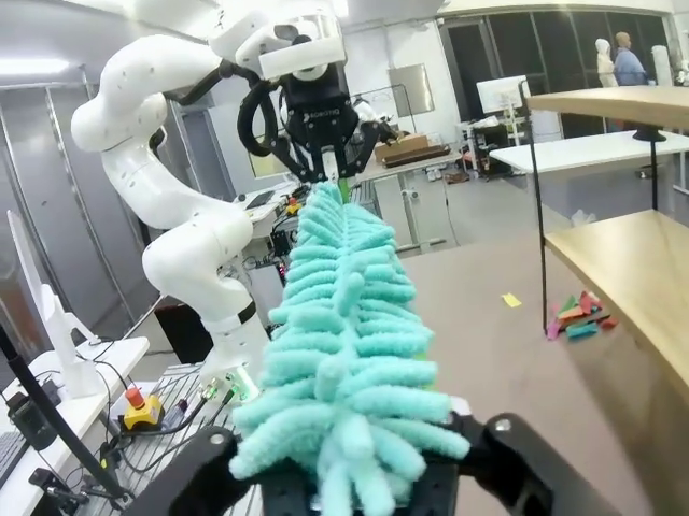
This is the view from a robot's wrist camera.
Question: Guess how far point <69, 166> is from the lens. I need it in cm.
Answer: 295.7 cm

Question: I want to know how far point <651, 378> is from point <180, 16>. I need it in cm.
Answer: 387.6 cm

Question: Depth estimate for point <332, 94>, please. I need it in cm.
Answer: 38.3 cm

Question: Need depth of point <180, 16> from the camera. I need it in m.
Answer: 2.748 m

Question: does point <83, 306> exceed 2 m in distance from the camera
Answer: Yep

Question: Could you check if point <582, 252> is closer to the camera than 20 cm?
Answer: Nope

